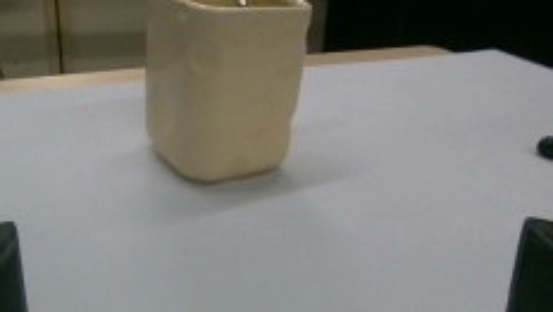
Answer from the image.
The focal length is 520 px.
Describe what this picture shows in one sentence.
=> A pale yellow, squarish container stands on a light grey tabletop, with dark gripper fingertips at the lower left and right edges and a small dark object at the far right.
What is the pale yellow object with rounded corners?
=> It is a squarish, open-topped container that looks like a ceramic cup or holder.
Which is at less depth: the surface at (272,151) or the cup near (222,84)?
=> The cup near (222,84).
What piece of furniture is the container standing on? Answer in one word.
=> Table
